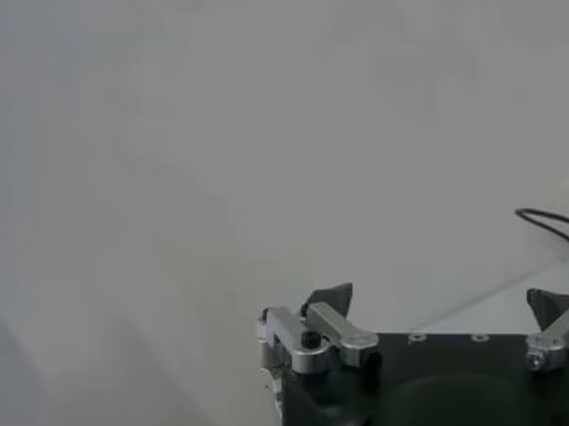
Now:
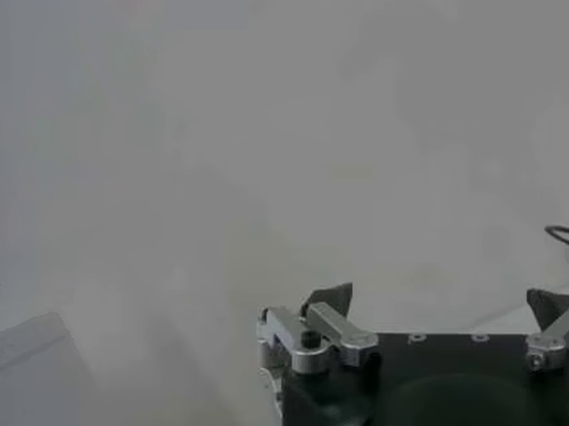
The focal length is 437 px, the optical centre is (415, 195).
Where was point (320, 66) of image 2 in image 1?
[276, 48]
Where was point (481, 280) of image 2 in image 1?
[452, 267]
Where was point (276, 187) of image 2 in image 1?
[235, 177]
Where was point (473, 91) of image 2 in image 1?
[438, 72]
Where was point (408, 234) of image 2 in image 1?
[375, 222]
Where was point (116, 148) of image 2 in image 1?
[59, 140]
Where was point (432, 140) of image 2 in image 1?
[397, 124]
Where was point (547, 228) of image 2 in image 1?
[517, 212]
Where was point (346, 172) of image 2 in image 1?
[308, 159]
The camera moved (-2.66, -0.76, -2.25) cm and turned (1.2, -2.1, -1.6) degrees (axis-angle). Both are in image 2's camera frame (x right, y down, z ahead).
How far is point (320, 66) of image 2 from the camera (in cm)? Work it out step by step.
In image 1: (276, 48)
Lens distortion: small
Corrected for the turn = (276, 48) rotated by (-1.2, 2.1, 1.6) degrees = (298, 56)
Parallax in x = 298 - 320 = -22 px
Pixels from centre = 298 - 415 = -117 px
Depth = (focal length · move right - pixels from centre · move ahead) / parallax = (437 · (-2.66) - (-117) · (-2.25)) / (-22) = (-1162.42 - 263.25) / (-22) = -1425.67 / (-22) = 64.8 cm
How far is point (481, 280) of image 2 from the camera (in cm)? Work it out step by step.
In image 1: (452, 267)
Lens distortion: small
Corrected for the turn = (452, 267) rotated by (-1.2, 2.1, 1.6) degrees = (466, 278)
Parallax in x = 466 - 481 = -15 px
Pixels from centre = 466 - 415 = 51 px
Depth = (focal length · move right - pixels from centre · move ahead) / parallax = (437 · (-2.66) - 51 · (-2.25)) / (-15) = (-1162.42 - (-114.75)) / (-15) = -1047.67 / (-15) = 69.8 cm
